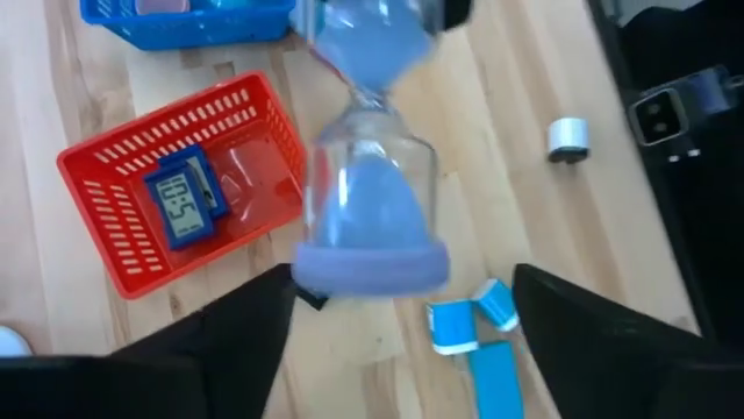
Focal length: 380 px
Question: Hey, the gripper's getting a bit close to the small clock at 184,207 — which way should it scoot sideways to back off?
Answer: right

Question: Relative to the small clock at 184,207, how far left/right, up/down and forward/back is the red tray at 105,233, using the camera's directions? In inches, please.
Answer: left 1.5, down 0.7, back 1.2

